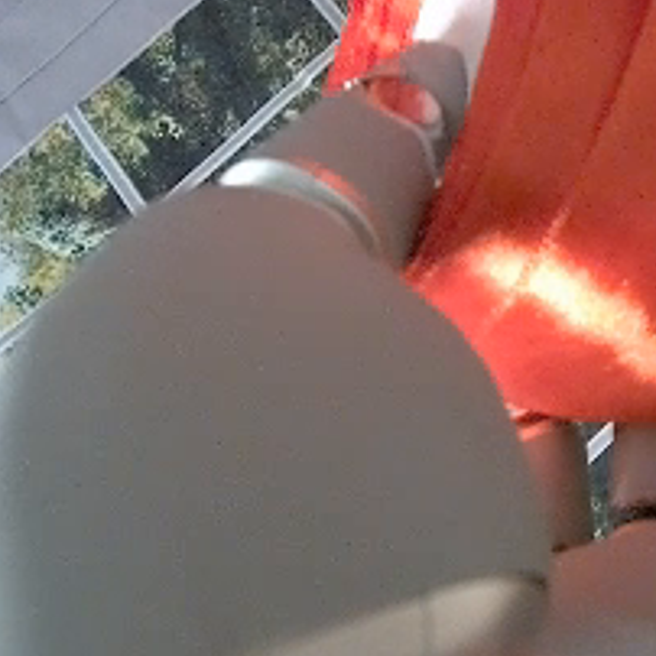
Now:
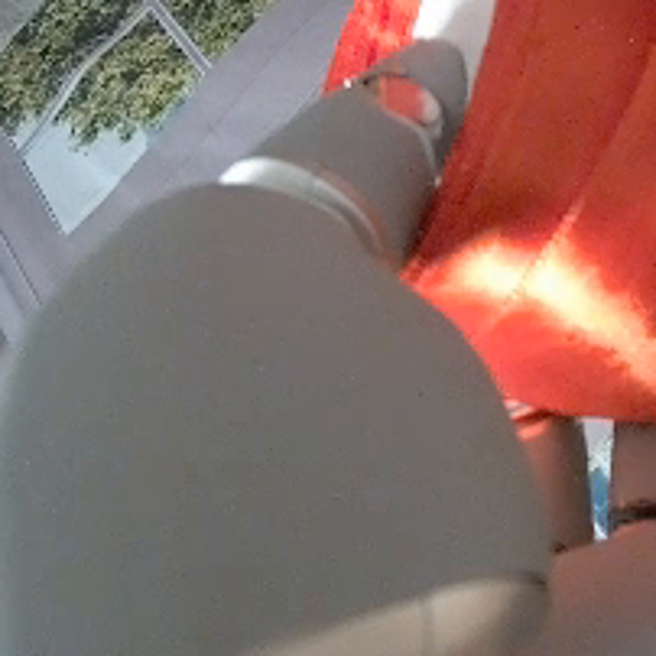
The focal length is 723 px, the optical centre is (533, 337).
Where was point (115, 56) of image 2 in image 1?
out of view
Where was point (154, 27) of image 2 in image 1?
out of view
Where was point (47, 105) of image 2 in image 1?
out of view
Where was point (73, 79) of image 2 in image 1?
out of view
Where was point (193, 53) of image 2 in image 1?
out of view
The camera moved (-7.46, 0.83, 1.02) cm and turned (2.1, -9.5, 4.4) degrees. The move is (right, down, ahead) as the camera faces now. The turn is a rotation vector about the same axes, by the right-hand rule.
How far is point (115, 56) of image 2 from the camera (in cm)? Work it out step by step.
Same point in image 1: out of view, so can't triangulate
Depth by eye ≈ 71.3 cm
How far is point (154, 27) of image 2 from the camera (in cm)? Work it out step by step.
Same point in image 1: out of view, so can't triangulate
Depth by eye ≈ 70.5 cm
